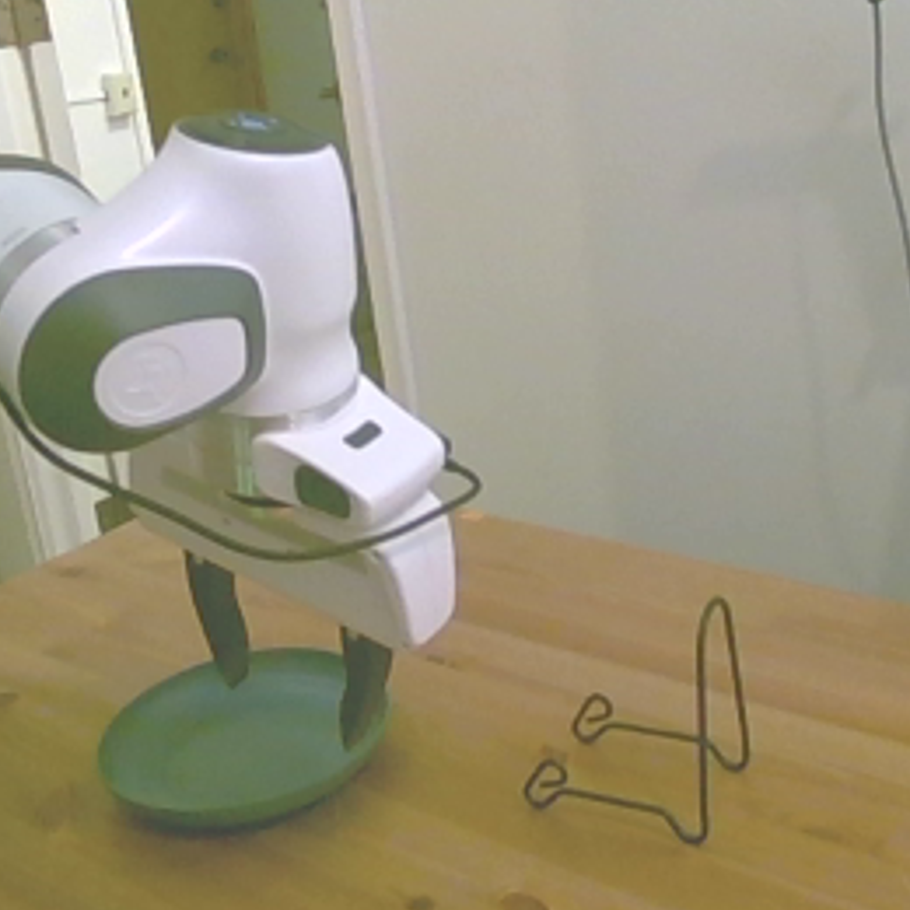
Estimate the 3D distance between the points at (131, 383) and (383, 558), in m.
0.157
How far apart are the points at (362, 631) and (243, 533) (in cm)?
8.0
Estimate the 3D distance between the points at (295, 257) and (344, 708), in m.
0.271
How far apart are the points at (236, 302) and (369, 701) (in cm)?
27.2
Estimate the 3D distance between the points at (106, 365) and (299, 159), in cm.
12.2
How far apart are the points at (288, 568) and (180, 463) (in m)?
0.081
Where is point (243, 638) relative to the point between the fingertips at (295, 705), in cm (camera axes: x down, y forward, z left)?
-3.6, 0.9, 3.1
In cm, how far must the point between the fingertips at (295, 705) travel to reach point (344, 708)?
5.5
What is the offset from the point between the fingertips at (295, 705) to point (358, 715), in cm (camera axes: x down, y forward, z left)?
-0.7, -4.3, -3.9
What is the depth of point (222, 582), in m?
0.764
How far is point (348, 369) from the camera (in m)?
0.664
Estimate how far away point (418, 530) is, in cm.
66.2
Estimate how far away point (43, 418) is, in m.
0.571
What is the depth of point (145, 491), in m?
0.758
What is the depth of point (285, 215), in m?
0.604
